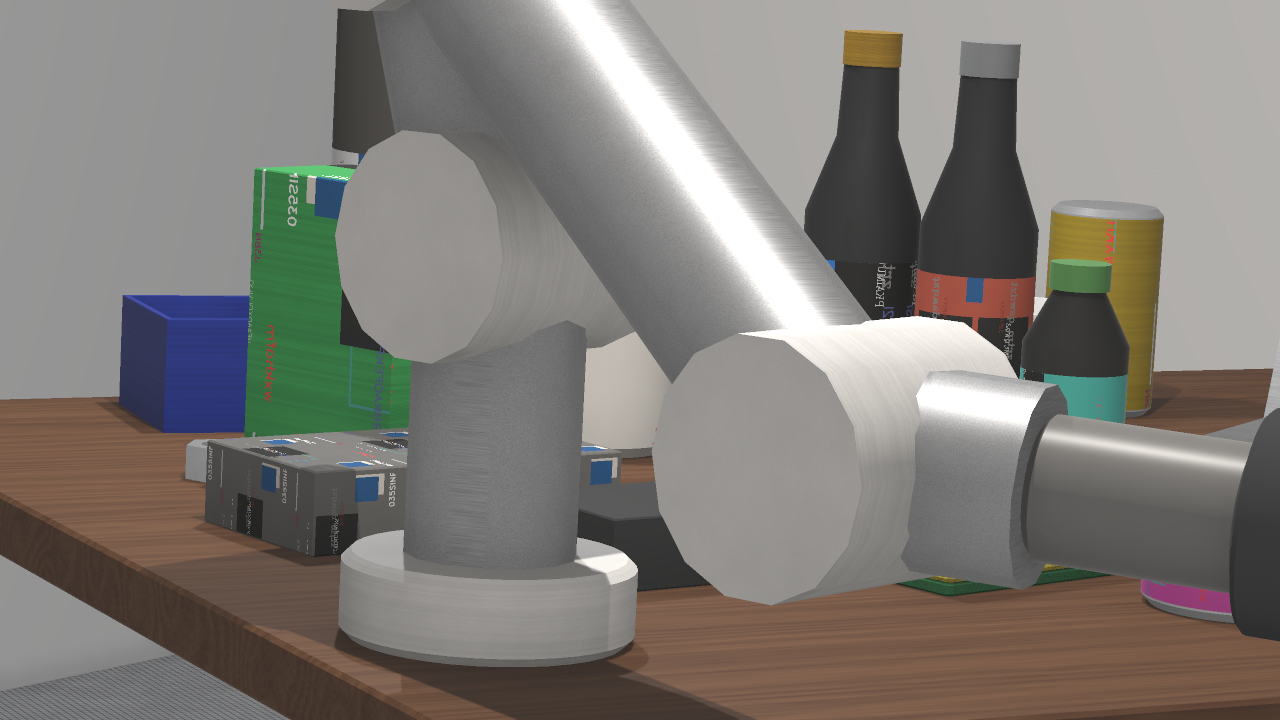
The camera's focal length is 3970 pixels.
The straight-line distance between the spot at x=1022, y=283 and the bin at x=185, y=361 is 0.44 m.
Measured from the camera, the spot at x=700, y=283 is 1.40 m away.
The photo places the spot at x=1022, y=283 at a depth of 1.99 m.
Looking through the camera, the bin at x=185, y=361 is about 2.09 m away.
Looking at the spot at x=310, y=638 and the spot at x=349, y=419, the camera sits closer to the spot at x=310, y=638.
